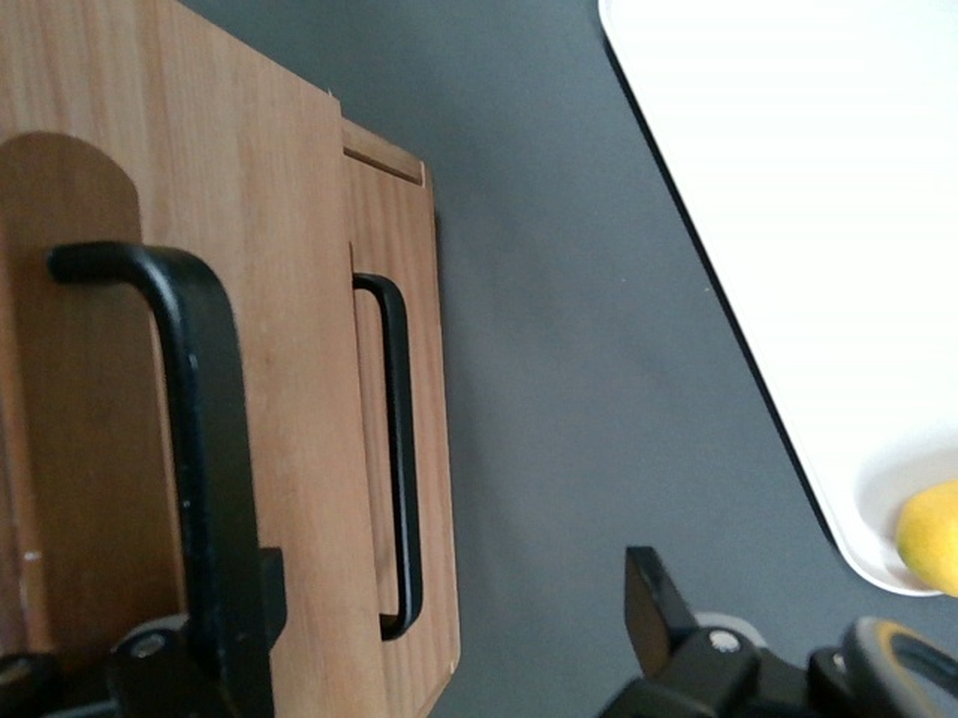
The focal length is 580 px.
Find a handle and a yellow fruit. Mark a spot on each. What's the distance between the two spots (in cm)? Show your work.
Handle: pixel (386, 295), depth: about 25.3 cm
Yellow fruit: pixel (925, 537), depth: about 27.3 cm
Gap in the image plane: about 27.8 cm
Depth gap = 27.3 - 25.3 = 2.0 cm
Distance = sqrt(gap in the image plane^2 + depth gap^2) = sqrt(27.8^2 + 2.0^2) = 27.9 cm
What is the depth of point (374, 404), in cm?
28.2
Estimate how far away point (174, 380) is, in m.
0.098
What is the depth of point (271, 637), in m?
0.131
